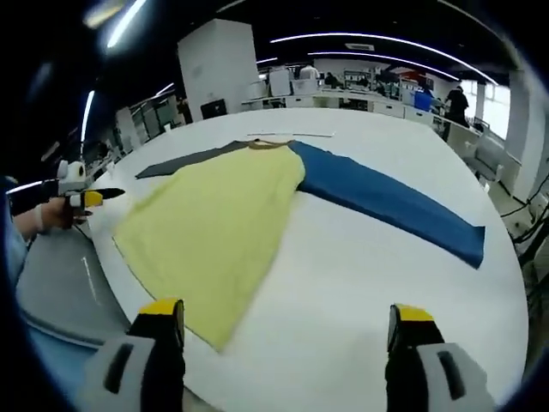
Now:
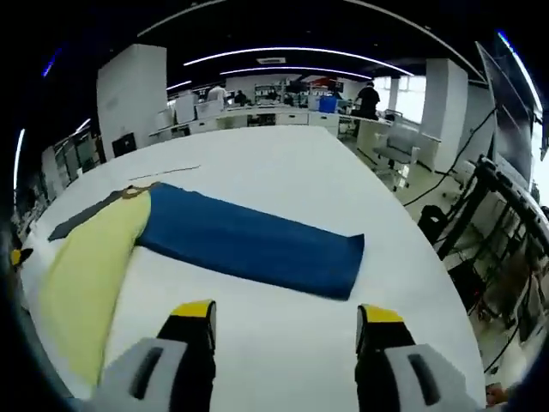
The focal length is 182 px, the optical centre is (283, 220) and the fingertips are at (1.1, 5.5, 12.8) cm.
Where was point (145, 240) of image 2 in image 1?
[310, 188]
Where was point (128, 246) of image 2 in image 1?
[292, 189]
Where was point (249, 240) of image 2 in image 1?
[411, 207]
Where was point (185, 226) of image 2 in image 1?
[352, 183]
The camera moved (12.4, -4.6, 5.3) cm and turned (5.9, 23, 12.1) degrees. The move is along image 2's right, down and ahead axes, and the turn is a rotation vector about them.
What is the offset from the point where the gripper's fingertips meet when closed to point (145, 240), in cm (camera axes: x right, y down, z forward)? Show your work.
Match in image 1: (310, 188)
Lens distortion: too large to triangulate
Estimated depth: about 20.5 cm
Right of the camera: about -19.8 cm
Down from the camera: about 2.9 cm
From the fingertips = (right, down, depth) - fingertips = (-19.8, 2.9, 20.5) - (1.1, 5.5, 12.8) = (-20.9, -2.6, 7.7) cm
Is that point where the fingertips would close? no
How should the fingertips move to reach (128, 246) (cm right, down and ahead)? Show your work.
Match in image 1: (292, 189)
Lens distortion: too large to triangulate
Estimated depth: about 19.0 cm
Right of the camera: about -22.4 cm
Down from the camera: about 3.8 cm
From the fingertips = (right, down, depth) - fingertips = (-22.4, 3.8, 19.0) - (1.1, 5.5, 12.8) = (-23.5, -1.7, 6.2) cm
Is that point where the fingertips would close? no
